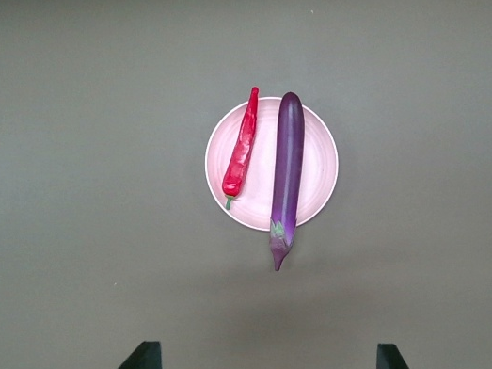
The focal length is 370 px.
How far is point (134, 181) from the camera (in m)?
0.559
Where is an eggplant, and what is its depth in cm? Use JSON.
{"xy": [287, 167], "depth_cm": 49.8}
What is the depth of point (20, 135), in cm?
54.9
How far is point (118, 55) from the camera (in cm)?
54.1
